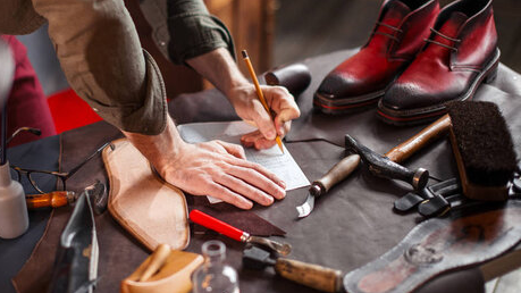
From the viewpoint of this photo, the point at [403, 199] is 1.29 m away.
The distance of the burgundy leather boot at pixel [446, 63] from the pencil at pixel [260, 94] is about 0.30 m.
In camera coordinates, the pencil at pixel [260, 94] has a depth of 1.47 m.
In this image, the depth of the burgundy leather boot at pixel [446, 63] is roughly 1.50 m.
